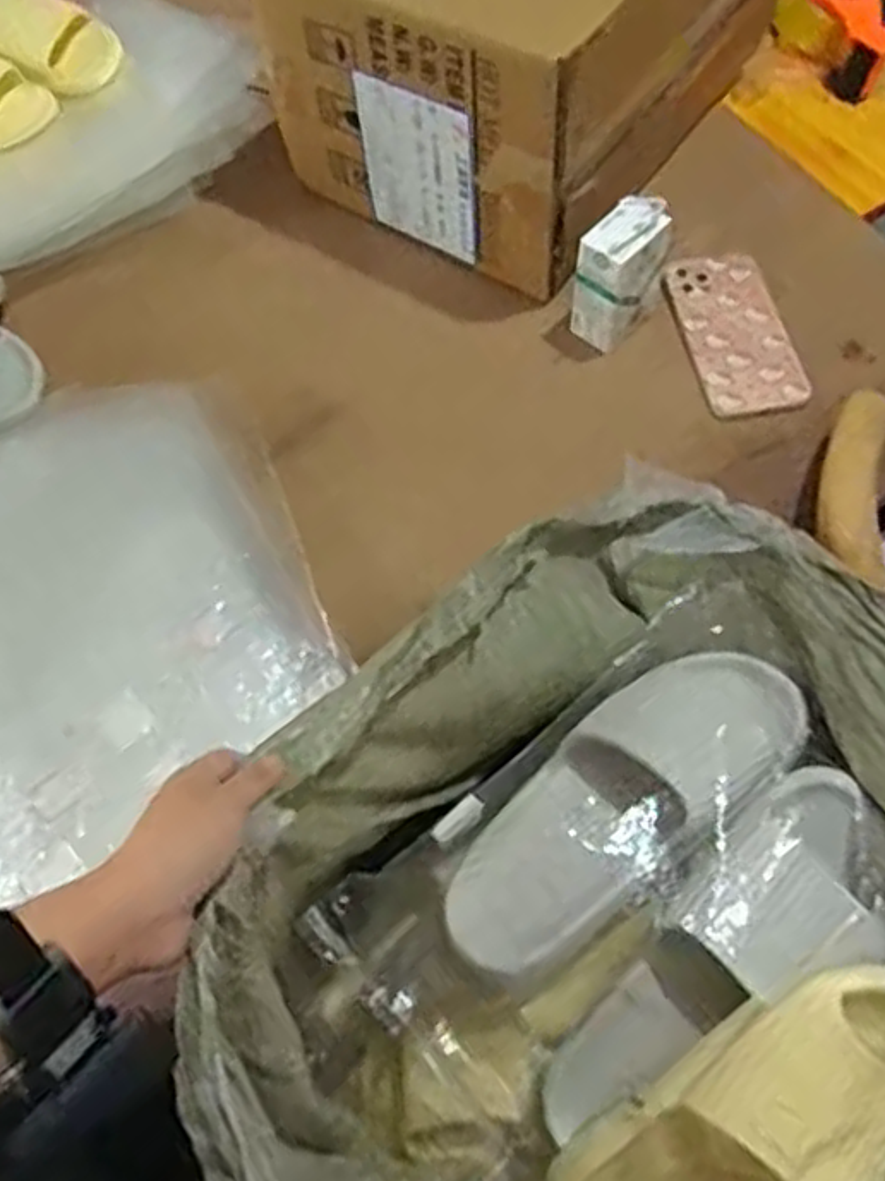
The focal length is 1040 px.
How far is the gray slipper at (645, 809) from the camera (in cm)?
66.1
